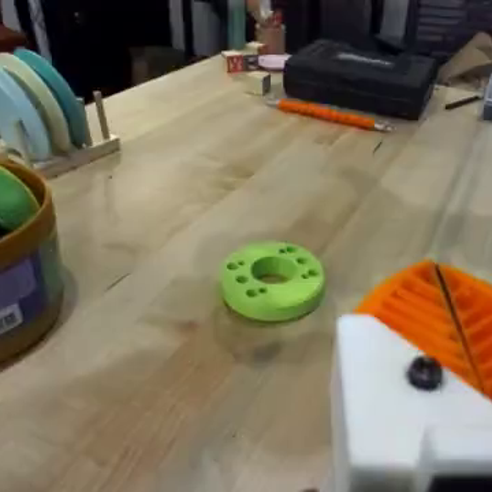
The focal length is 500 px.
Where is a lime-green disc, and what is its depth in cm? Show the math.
Pixel: (272, 278)
Opposite edges: (220, 281), (324, 281)
Span in the image = 324 - 220 = 104 px
Real span: about 8.5 cm
Distance from the camera = focal length * real span / span in the image = 500 * 8.5 / 104 = 40.9 cm
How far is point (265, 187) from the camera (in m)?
0.58
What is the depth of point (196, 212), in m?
0.52
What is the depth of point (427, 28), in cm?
160.7
